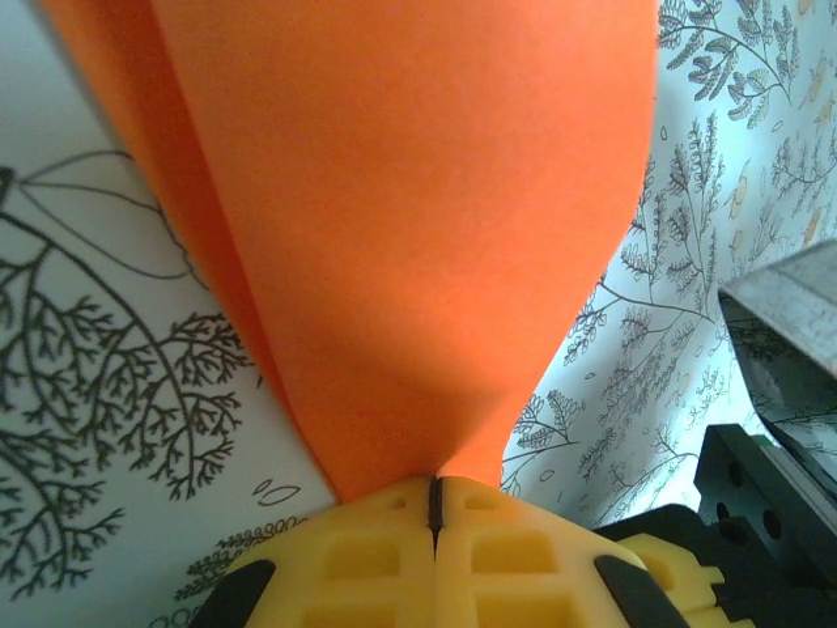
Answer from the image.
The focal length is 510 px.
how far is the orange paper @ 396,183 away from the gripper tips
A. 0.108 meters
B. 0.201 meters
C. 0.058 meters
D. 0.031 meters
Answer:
C.
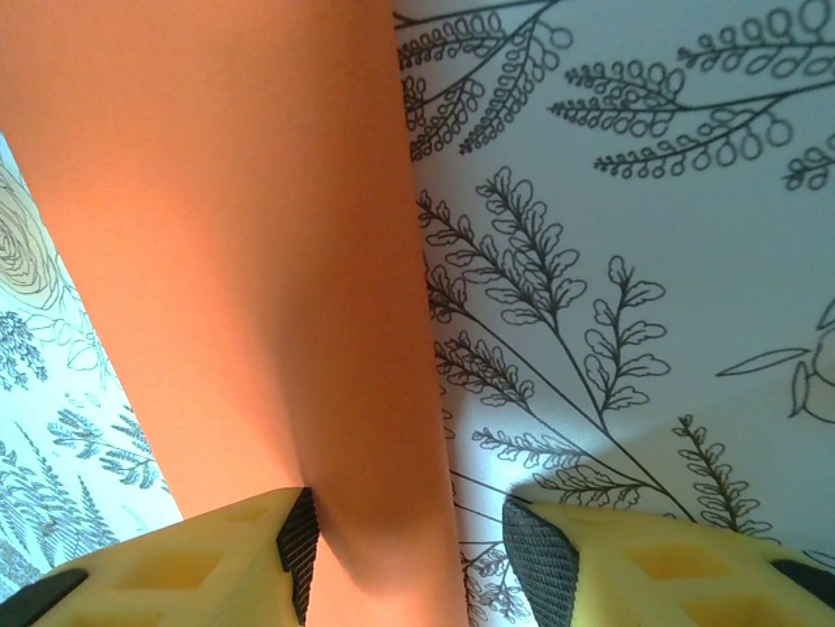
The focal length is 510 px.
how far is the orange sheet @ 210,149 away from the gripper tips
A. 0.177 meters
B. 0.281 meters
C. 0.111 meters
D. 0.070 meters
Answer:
D.
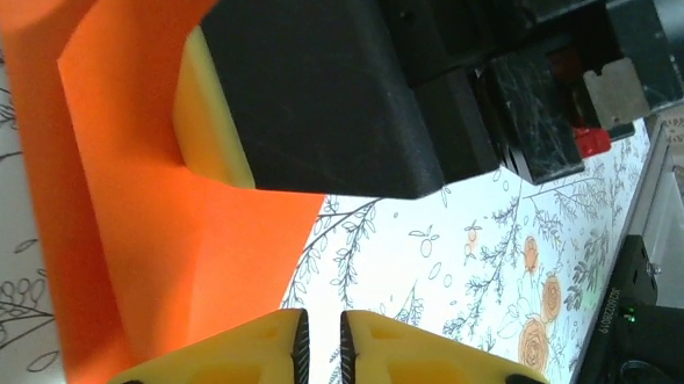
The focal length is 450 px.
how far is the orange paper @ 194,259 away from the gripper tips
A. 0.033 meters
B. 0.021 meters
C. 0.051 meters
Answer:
C.
